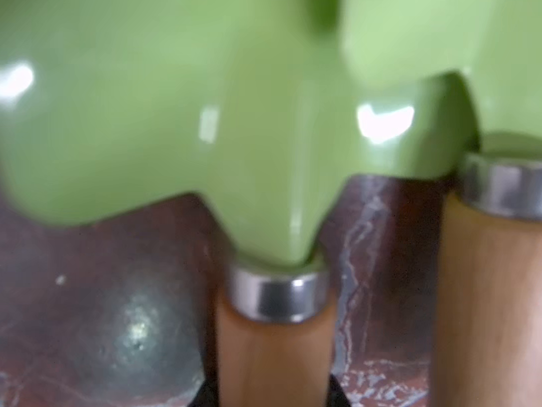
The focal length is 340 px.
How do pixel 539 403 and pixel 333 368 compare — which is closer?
pixel 539 403

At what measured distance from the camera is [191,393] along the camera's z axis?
0.320 feet

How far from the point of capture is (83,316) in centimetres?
7.7

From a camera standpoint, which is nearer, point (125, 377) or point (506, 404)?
point (506, 404)

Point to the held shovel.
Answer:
[271,345]

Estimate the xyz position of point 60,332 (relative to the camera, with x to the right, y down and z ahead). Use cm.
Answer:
(-5.0, 2.8, 7.9)

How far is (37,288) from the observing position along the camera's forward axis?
0.233 ft

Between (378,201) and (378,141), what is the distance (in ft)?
0.052

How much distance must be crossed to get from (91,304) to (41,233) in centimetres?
2.0

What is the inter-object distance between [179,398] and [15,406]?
44 millimetres

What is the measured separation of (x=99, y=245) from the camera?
0.067m

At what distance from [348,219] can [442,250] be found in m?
0.018

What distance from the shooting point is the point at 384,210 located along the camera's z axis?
7.0 cm

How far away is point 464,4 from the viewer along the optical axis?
45 mm

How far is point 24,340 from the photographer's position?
79 mm

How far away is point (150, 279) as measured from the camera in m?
0.073

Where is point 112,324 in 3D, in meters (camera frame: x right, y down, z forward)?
(-0.037, 0.027, 0.079)

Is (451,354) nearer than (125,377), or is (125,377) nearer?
(451,354)
